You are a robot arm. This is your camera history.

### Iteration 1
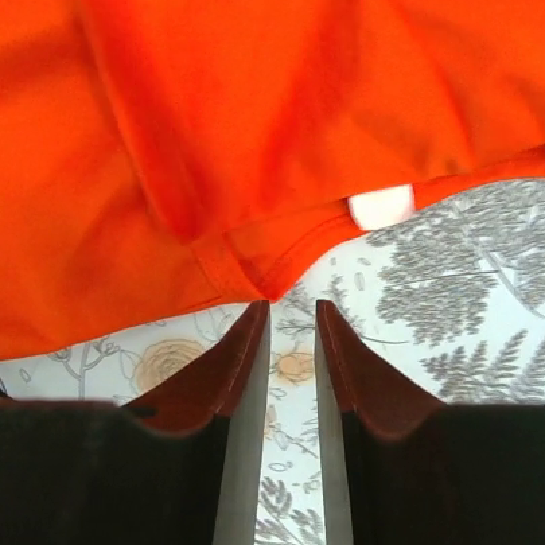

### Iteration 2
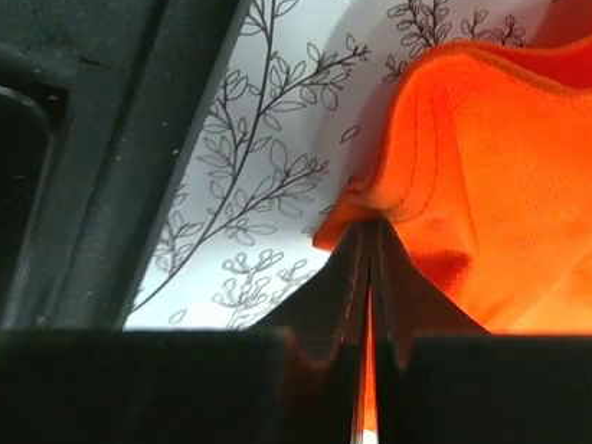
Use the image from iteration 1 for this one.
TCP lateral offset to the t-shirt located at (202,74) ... 3 cm left.
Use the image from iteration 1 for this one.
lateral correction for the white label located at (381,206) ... Right.
